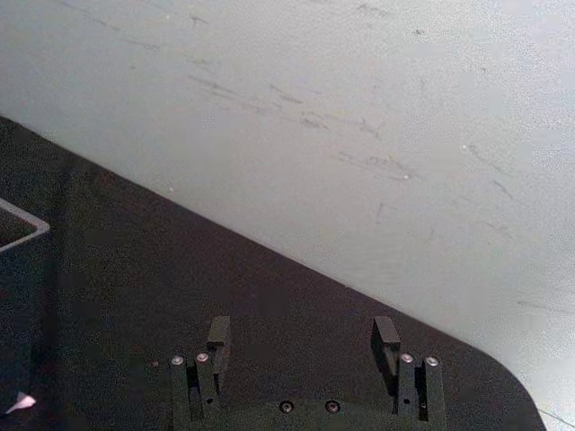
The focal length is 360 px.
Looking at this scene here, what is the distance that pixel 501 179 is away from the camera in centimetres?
35.8

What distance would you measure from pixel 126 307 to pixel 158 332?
37 millimetres

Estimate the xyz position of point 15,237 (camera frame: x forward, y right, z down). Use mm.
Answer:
(165, -127, 10)

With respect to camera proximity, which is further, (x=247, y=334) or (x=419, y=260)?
(x=419, y=260)

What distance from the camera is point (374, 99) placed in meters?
0.36

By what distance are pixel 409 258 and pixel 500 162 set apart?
14.1 cm

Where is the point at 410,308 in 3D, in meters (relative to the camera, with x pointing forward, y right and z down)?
(0.439, 0.156, 0.116)

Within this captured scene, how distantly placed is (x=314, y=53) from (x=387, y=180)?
156 mm

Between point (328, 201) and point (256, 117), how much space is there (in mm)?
128

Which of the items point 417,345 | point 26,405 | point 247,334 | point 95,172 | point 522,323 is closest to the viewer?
point 26,405

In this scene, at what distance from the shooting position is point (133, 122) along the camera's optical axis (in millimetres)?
452

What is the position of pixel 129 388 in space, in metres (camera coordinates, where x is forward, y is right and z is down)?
(0.240, -0.106, 0.118)

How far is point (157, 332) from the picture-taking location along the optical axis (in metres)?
0.28

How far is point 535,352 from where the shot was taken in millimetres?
415

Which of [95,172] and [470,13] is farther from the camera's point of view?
[95,172]

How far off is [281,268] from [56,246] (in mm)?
229

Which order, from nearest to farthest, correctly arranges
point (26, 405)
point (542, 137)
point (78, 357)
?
point (26, 405) < point (78, 357) < point (542, 137)

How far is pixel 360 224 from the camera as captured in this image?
417 millimetres

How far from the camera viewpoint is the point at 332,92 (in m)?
0.37

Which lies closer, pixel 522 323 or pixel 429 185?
pixel 429 185

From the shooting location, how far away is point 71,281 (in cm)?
29.8

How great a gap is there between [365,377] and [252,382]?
107 millimetres

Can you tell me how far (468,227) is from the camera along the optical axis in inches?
15.15
